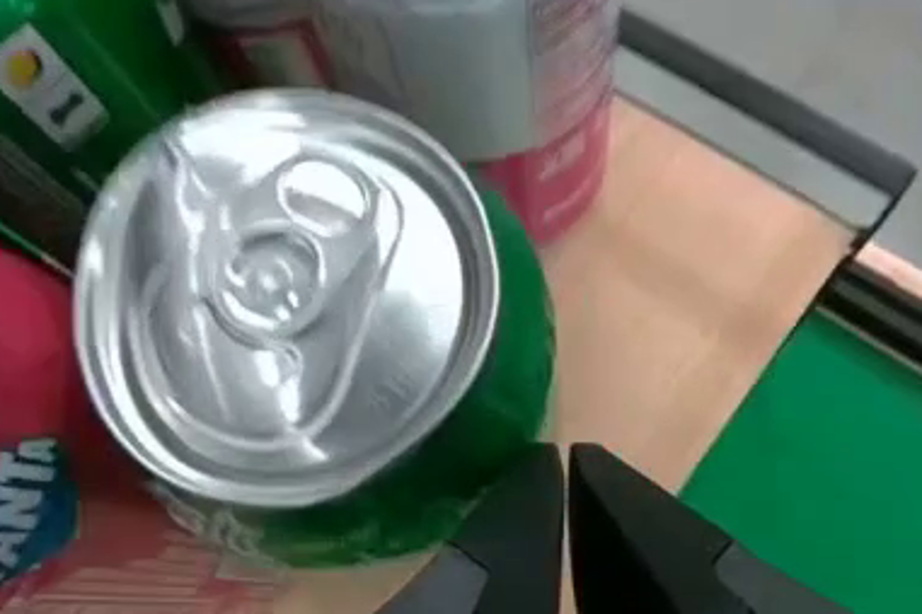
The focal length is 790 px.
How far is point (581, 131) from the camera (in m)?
0.181
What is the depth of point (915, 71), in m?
1.301
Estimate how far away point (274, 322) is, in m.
0.099
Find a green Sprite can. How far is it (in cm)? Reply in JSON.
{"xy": [315, 317], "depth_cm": 9.9}
